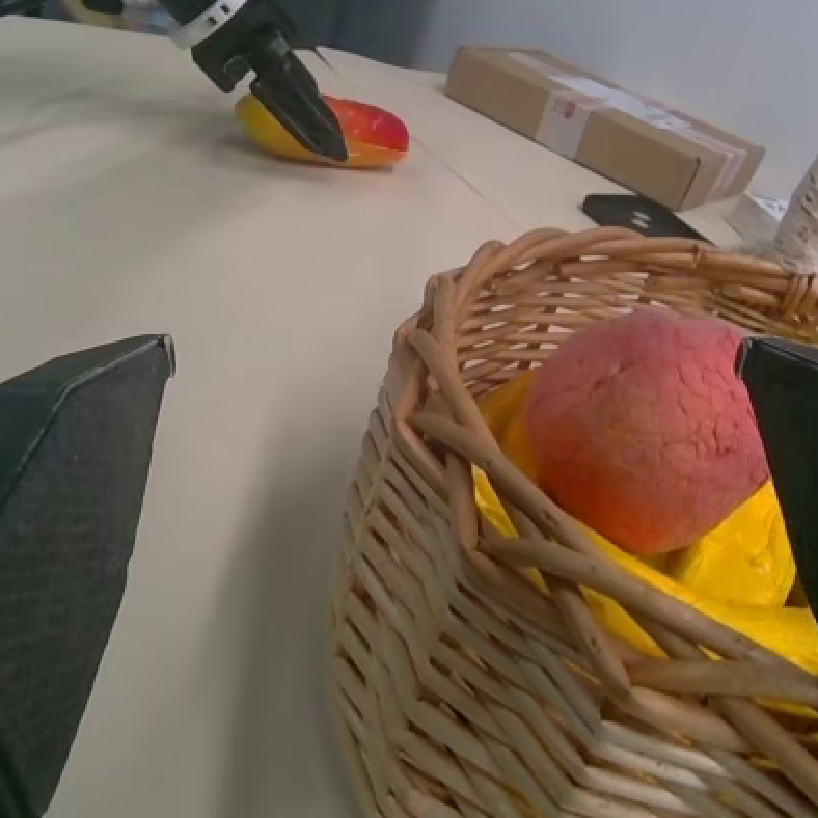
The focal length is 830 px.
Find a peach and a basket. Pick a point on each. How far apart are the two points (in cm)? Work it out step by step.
Peach: pixel (646, 445), depth ≈ 18.4 cm
Basket: pixel (484, 694), depth ≈ 14.0 cm
Offset in the image plane ≈ 5.4 cm
Depth offset = 18.4 − 14.0 = 4.4 cm
Total distance = √(offset in the image plane² + depth offset²) = √(5.4² + 4.4²) = 7.0 cm
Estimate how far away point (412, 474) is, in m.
0.152
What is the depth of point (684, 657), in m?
0.116
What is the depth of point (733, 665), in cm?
11.2
